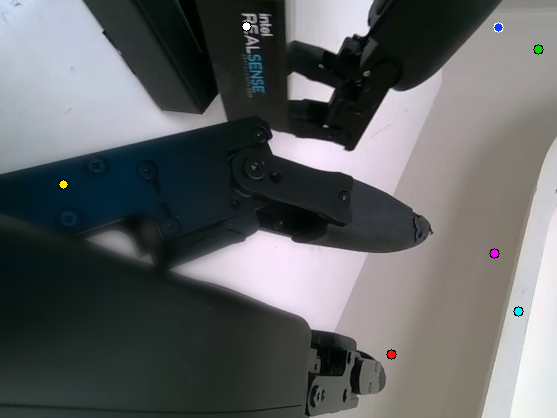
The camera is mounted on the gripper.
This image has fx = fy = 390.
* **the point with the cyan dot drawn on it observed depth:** 75.5 cm.
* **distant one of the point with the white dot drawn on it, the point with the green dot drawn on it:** The point with the green dot drawn on it.
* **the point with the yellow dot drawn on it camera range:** 7.1 cm.
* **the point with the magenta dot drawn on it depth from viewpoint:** 89.5 cm.
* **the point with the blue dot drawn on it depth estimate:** 111.7 cm.
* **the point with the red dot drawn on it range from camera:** 80.6 cm.
